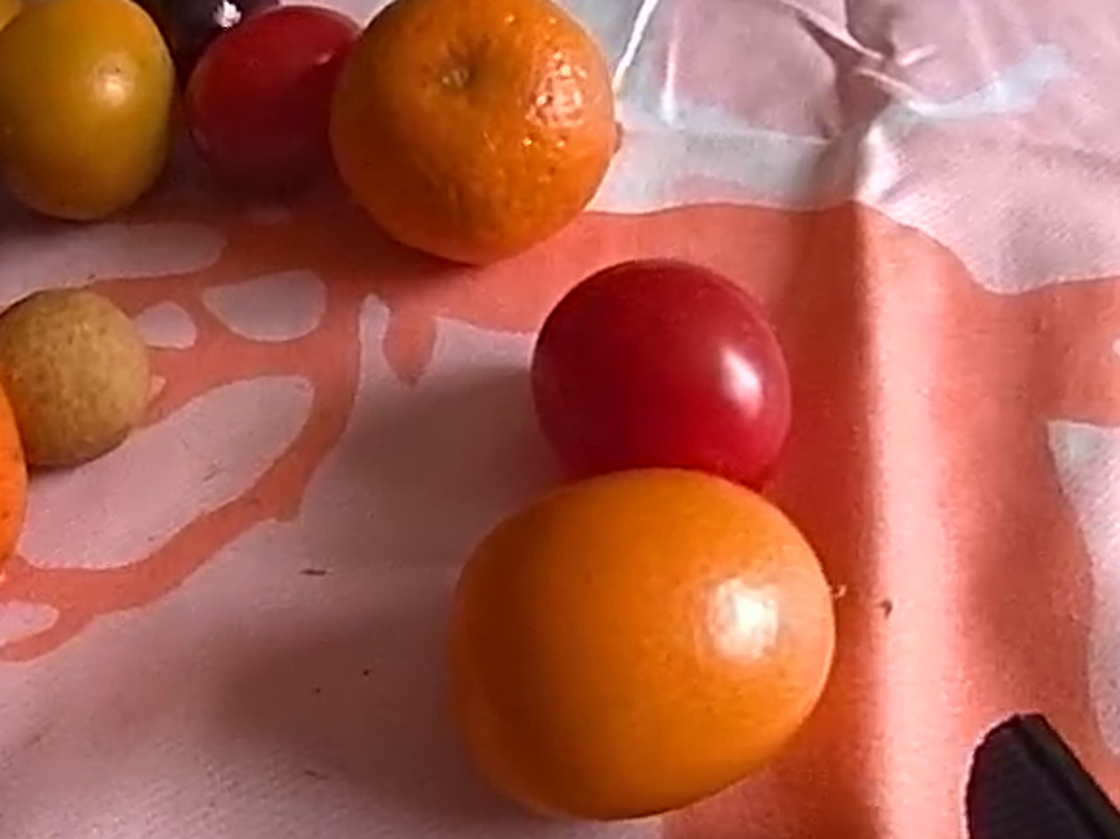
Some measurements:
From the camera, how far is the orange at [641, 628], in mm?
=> 108 mm
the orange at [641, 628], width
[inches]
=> 1.5 in
